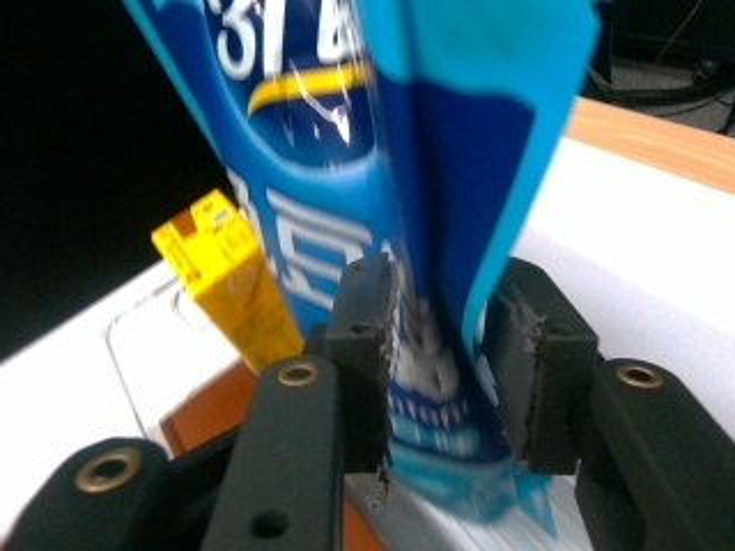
The estimated depth of the spot at (651, 111) from the camera is 1343mm.
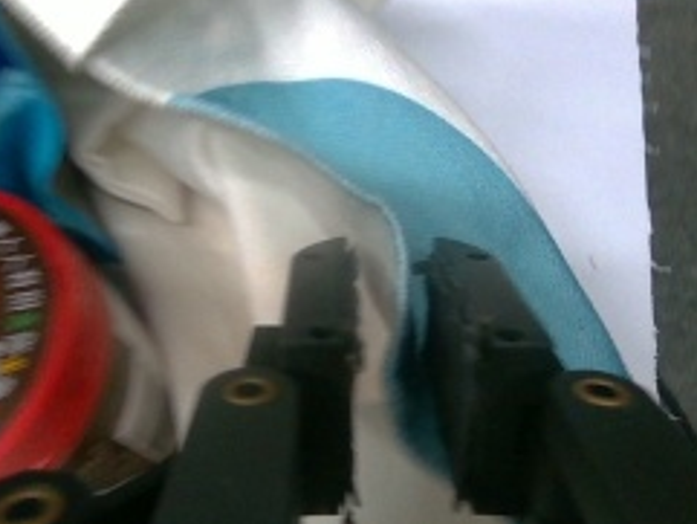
The estimated depth of the spot at (464, 79) from the camera is 220mm.
